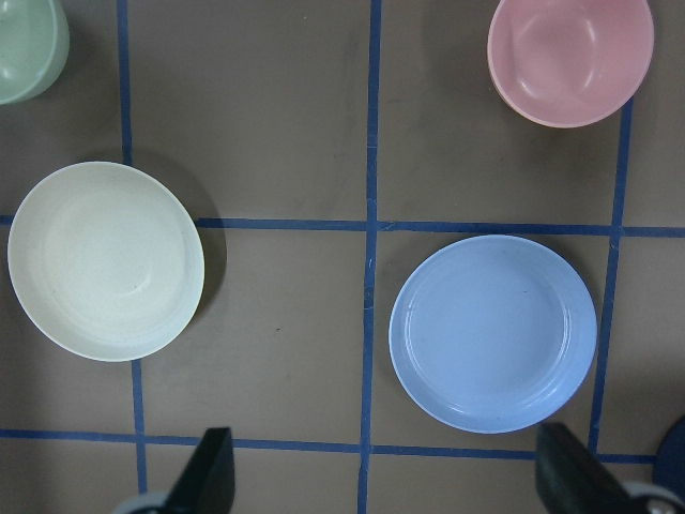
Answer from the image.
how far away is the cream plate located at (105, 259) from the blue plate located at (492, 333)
40.1 centimetres
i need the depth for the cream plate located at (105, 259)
50.8 centimetres
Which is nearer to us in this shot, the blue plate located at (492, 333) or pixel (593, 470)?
Pixel (593, 470)
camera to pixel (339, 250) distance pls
50.2 centimetres
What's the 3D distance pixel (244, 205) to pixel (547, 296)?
31.6 centimetres
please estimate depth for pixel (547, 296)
49.6 centimetres
